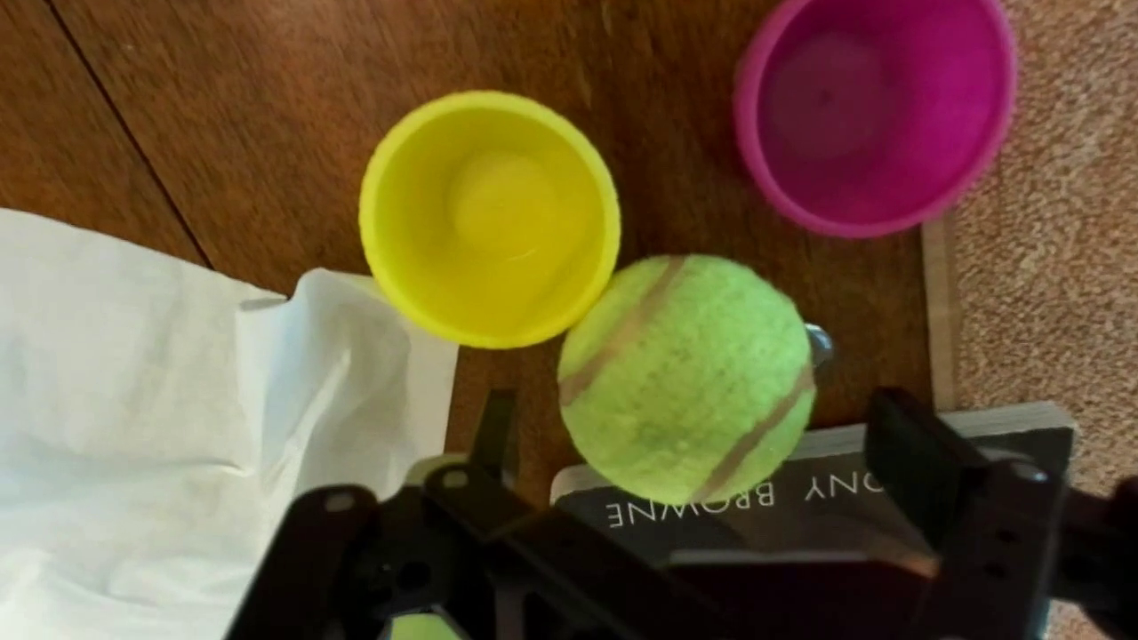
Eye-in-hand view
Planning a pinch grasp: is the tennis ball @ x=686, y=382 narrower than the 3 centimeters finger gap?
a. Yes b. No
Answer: b
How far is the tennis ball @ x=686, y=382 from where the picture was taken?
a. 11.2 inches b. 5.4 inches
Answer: b
